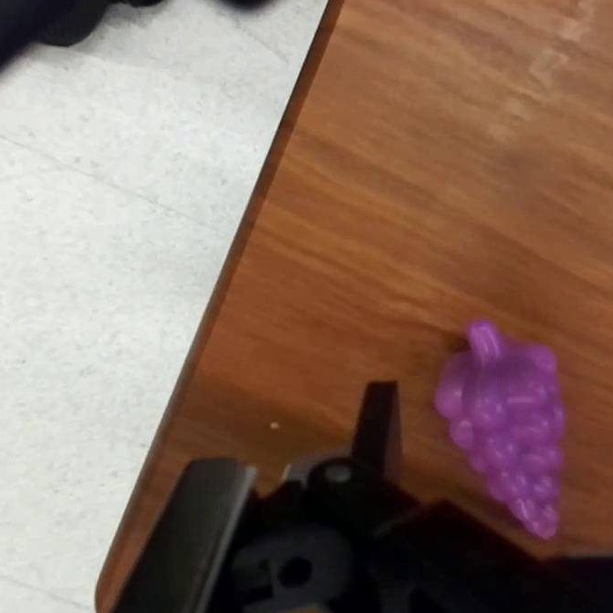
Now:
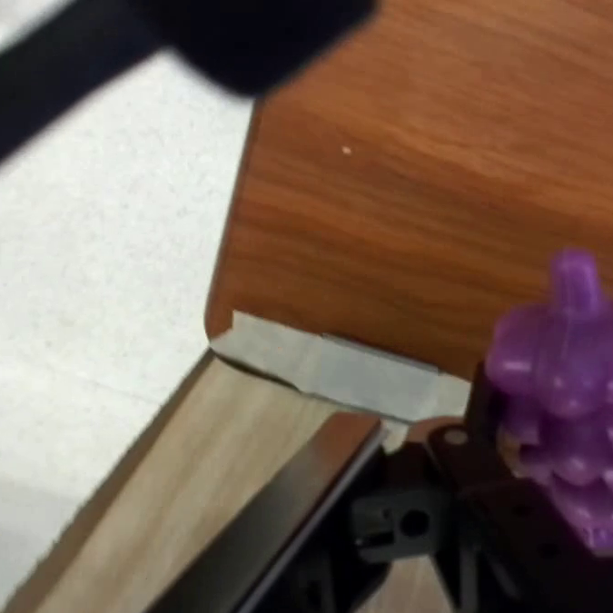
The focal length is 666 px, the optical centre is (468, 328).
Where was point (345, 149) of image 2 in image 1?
[267, 421]
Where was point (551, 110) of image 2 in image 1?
hidden
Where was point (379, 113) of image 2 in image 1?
[305, 390]
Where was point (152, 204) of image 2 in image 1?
[45, 363]
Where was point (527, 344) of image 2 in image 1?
moved
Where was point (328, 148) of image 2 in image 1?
[250, 420]
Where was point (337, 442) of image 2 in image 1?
on the gripper
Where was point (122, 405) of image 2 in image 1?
out of view
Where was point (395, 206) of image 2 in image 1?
hidden
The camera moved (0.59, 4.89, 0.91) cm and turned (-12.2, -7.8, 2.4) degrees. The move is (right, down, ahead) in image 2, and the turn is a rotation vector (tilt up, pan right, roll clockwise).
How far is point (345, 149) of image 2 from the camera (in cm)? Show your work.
In image 1: (267, 421)
Lens distortion: small
With the camera's turn undone = (267, 421) rotated by (12.2, 7.8, -2.4) degrees = (365, 284)
Shift in y = 284 - 149 = 135 px
Pixels from centre = 284 - 328 = -44 px
Depth = (focal length * move down - pixels from centre * move ahead) / shift = (666 * 4.89 - (-44) * 0.91) / 135 = (3256.74 - (-40.04)) / 135 = 3296.78 / 135 = 24.4 cm
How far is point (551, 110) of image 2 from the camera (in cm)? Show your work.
In image 1: hidden, so can't triangulate
Estimated depth: about 23.6 cm
